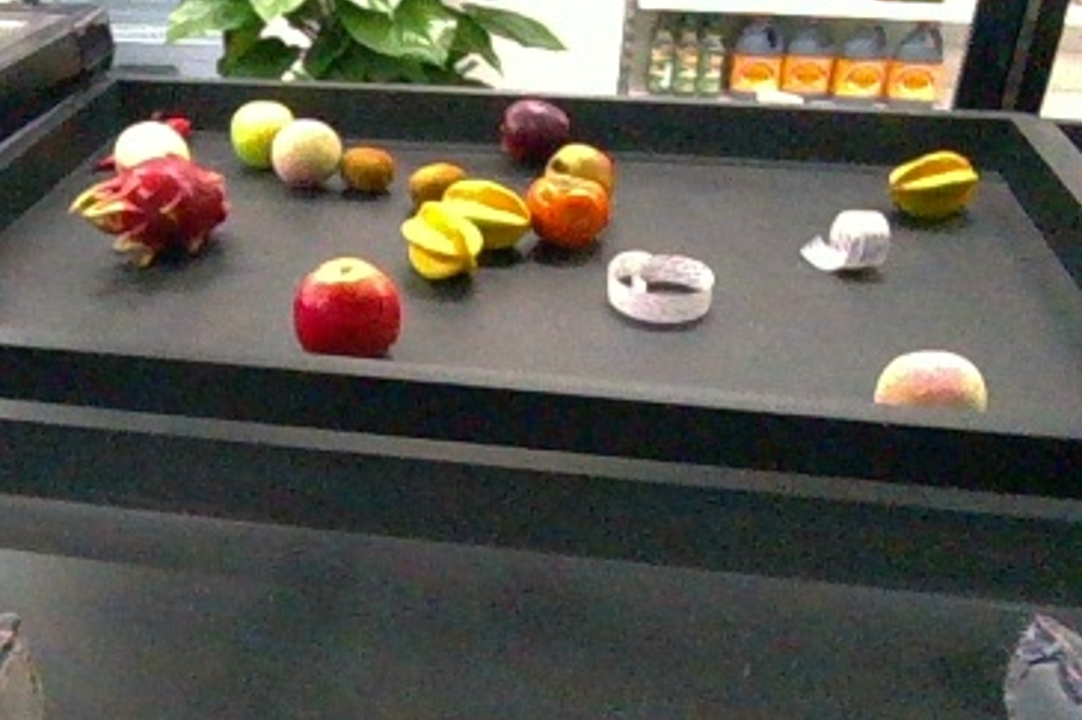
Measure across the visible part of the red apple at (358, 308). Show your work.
Actual size ≈ 9.0 cm
Edges: (294, 308), (398, 308)
Apparent size = 398 - 294 = 104 px
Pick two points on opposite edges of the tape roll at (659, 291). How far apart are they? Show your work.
Actual size ≈ 9.8 cm
Edges: (609, 288), (712, 288)
Apparent size = 712 - 609 = 103 px
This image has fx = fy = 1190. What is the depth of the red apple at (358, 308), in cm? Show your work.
Depth = focal length · actual size / apparent size = 1190 · 9.0 / 104 = 103.0 cm
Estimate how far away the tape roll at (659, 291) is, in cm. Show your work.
Depth = focal length · actual size / apparent size = 1190 · 9.8 / 103 = 113.2 cm
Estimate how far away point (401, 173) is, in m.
1.450
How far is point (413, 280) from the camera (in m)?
1.189
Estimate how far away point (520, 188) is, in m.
1.408
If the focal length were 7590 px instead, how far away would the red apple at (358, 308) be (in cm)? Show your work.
Depth = focal length · actual size / apparent size = 7590 · 9.0 / 104 = 656.8 cm
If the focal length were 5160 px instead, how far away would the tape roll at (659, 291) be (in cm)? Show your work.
Depth = focal length · actual size / apparent size = 5160 · 9.8 / 103 = 491.0 cm
